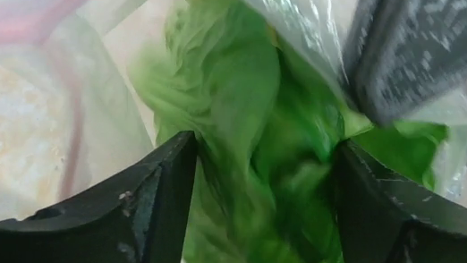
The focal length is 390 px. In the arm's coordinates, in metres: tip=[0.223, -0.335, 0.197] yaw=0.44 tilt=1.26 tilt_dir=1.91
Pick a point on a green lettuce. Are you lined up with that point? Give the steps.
Green lettuce: at (250, 112)
Spot straight below the gripper: (260, 144)
Offset right in the image ≈ -0.010 m
Offset up in the image ≈ 0.004 m
Image right, in the arm's axes = (cos(yaw), sin(yaw)) = (cos(0.44), sin(0.44)) = (0.905, 0.426)
Image up, in the arm's axes = (-sin(yaw), cos(yaw)) = (-0.426, 0.905)
Move = offset right × image right + offset up × image up = -0.010 × (0.905, 0.426) + 0.004 × (-0.426, 0.905) = (-0.011, -0.001) m
Goal = tip + move = (0.223, -0.335) + (-0.011, -0.001) = (0.212, -0.336) m
Length of the move = √((-0.011)² + (-0.001)²) = 0.011 m
Lined up (within 0.02 m)? 0.011 < 0.02, so yes
